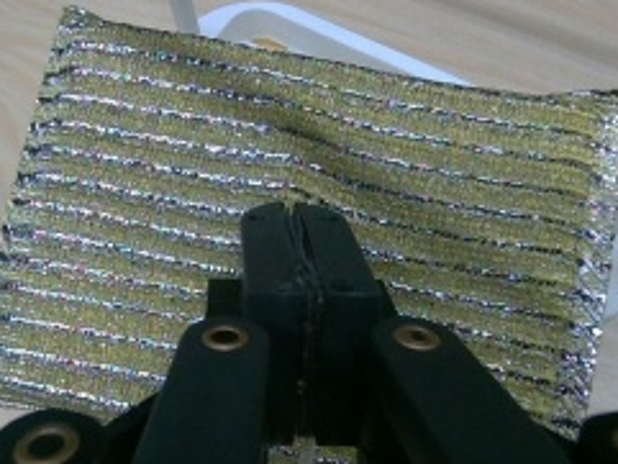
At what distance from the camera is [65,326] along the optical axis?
0.381 feet

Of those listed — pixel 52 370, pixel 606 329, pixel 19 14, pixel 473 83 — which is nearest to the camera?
pixel 52 370

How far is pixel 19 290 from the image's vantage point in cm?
11.9

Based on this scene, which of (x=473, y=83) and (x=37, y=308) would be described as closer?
(x=37, y=308)

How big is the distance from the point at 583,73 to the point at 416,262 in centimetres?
14.0

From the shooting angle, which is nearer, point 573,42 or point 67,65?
point 67,65

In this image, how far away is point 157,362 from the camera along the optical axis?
0.112 metres

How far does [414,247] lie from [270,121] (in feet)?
0.149

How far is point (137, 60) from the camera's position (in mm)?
138

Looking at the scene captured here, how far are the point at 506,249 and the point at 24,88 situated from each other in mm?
201

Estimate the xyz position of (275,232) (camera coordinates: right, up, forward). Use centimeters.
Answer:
(-0.6, 0.0, 9.9)

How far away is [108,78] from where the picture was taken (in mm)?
137

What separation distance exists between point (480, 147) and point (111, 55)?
0.308 feet

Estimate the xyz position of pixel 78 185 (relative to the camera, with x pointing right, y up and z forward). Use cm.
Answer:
(-5.5, 1.1, 12.8)

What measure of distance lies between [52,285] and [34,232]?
0.014 meters

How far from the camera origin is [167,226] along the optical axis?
0.414 feet

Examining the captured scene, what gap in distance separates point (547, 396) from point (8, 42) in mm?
246

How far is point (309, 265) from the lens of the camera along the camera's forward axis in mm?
88

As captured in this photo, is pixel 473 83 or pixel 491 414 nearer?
pixel 491 414

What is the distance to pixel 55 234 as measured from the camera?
0.405 feet

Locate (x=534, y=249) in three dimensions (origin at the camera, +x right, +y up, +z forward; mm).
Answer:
(46, -4, 122)

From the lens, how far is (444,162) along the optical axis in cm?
13.1

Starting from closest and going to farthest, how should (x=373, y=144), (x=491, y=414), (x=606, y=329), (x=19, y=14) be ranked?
(x=491, y=414) → (x=373, y=144) → (x=606, y=329) → (x=19, y=14)
